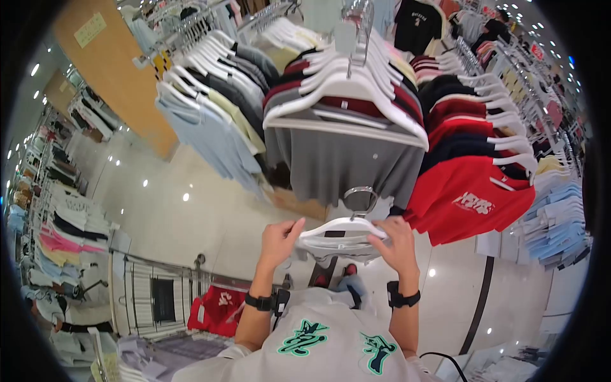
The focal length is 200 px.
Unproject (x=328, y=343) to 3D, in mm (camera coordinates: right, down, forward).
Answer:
(43, 239, 227)

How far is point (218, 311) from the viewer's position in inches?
33.32

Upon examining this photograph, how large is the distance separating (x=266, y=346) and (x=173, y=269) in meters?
0.894

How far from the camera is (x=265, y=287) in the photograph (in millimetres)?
384

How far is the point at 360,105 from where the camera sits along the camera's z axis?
15.33 inches

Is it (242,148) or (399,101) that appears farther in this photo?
(242,148)

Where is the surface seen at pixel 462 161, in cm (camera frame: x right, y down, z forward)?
(37.4, -6.2, 33.3)

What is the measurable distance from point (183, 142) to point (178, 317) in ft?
3.177

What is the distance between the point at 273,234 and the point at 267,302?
0.162 m

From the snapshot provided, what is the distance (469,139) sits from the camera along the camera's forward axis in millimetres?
324

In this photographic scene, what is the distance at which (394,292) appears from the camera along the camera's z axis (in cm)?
38.4

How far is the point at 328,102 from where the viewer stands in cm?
40.7

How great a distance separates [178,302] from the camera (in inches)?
32.09

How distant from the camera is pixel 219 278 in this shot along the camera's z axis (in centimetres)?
94.6

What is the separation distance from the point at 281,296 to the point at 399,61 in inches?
37.55

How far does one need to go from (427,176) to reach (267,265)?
0.454 meters

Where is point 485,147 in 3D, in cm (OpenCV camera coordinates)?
(43.0, -9.5, 29.2)

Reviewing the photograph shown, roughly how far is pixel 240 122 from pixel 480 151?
60.8 cm

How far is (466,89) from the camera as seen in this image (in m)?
0.373
